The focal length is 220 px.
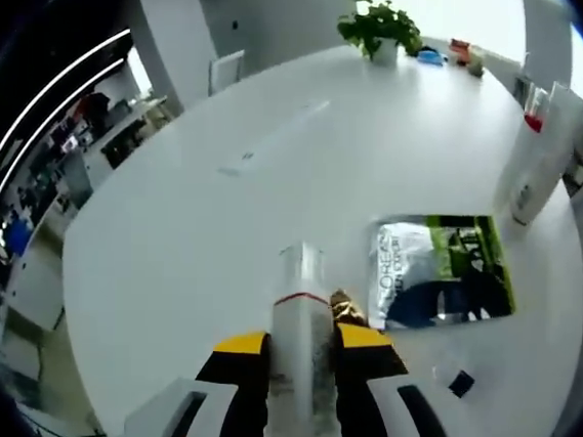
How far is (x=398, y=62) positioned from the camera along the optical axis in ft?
2.335

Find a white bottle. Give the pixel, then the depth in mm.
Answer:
(301,290), 109 mm

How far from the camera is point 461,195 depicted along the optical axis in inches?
8.21

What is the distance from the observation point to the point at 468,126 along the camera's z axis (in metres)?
0.304

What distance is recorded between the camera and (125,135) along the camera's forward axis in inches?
88.46

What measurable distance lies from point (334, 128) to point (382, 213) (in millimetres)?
205

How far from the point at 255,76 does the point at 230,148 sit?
28.16 inches

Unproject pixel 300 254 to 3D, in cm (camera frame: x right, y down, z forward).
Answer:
(0.6, 2.2, 13.2)

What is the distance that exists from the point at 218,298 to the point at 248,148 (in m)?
0.265

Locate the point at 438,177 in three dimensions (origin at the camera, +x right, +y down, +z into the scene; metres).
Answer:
(0.191, -0.056, 0.235)

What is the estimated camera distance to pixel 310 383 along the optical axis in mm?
77

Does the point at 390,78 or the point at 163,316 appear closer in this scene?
the point at 163,316

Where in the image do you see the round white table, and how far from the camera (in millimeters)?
(203,217), 279 millimeters

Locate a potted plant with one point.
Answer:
(379, 24)

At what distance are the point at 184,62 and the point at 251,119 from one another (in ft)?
8.034

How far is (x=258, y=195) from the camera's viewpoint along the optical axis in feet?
0.918

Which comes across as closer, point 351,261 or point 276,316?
point 276,316

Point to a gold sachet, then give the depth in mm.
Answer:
[347, 310], 165 mm

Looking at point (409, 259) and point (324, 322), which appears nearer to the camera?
point (324, 322)

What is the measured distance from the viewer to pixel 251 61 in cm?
251.2

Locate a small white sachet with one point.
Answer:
(459, 382)

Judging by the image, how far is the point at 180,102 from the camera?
2.075 meters
